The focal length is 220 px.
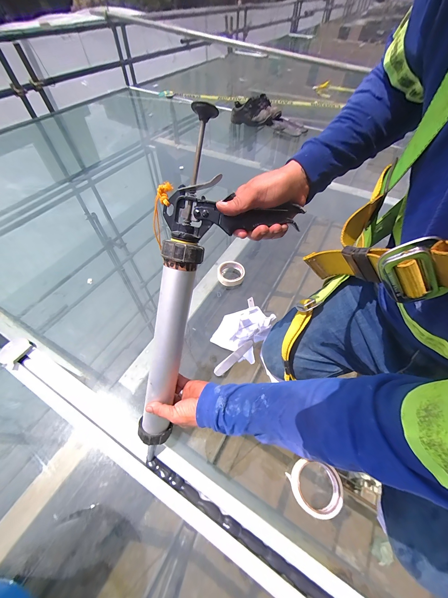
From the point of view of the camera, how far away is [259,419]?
0.985 feet

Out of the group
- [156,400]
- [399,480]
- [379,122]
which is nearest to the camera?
[399,480]

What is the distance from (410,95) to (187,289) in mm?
393

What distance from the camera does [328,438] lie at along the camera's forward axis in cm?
23.5

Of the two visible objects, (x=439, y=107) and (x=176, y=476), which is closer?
(x=439, y=107)

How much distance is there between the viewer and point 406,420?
179 mm

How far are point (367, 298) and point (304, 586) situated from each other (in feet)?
1.685

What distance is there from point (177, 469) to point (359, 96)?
127.1 centimetres

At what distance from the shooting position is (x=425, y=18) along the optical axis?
0.188m

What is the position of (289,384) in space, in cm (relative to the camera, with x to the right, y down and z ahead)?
(9.0, 11.8, 30.9)

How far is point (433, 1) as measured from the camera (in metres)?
0.178

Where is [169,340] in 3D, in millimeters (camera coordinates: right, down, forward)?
(-94, 72, 387)

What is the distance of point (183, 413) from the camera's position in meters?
0.374

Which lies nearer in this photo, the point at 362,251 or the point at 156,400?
the point at 362,251

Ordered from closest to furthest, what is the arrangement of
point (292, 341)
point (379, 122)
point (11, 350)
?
point (379, 122) < point (292, 341) < point (11, 350)

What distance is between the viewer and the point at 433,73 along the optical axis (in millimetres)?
200

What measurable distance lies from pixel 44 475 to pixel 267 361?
38.59 inches

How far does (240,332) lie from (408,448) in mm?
470

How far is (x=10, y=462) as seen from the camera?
2.091 feet

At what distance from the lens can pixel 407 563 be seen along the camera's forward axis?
354 mm

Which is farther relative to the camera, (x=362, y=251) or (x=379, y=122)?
(x=379, y=122)

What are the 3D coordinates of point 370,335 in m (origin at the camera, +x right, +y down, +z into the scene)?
(0.268, 0.066, 0.410)

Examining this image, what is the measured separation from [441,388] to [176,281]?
31.4 centimetres
